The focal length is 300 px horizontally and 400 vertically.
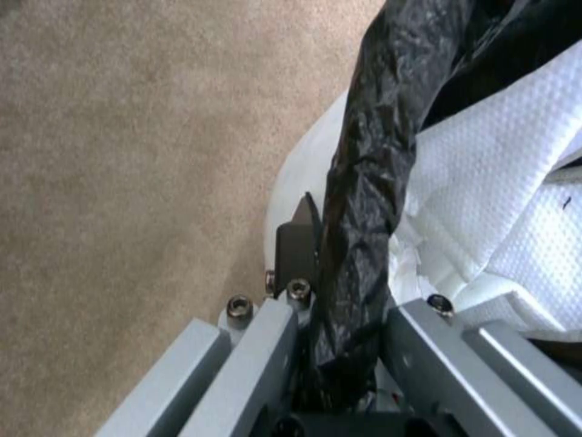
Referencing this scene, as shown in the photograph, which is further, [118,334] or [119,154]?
[119,154]

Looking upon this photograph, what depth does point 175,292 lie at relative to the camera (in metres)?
0.403

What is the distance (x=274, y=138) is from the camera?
522 mm

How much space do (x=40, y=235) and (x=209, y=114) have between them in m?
0.259

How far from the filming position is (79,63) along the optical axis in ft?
1.420

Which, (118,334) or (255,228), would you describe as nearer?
(118,334)

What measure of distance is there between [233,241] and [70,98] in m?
0.275

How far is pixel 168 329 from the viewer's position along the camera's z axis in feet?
1.276

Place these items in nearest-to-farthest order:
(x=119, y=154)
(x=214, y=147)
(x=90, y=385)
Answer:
(x=90, y=385)
(x=119, y=154)
(x=214, y=147)

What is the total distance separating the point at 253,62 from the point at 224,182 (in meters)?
0.194

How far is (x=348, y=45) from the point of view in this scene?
665mm

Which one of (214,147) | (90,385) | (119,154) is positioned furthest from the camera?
(214,147)

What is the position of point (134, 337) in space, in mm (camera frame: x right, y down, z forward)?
(-198, 114, 373)

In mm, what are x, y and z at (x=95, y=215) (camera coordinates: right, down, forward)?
(-259, -2, 391)

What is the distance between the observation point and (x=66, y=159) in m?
0.396

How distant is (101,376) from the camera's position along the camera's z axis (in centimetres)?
35.1

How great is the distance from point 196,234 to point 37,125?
233mm

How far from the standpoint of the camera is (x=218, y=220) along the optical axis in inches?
17.69

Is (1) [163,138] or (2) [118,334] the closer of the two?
(2) [118,334]

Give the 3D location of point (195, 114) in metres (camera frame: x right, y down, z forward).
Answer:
(-0.153, -0.125, 0.478)

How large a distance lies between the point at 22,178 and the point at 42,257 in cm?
8.4

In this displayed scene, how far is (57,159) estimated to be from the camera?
1.286 feet

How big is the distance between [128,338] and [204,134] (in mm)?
247
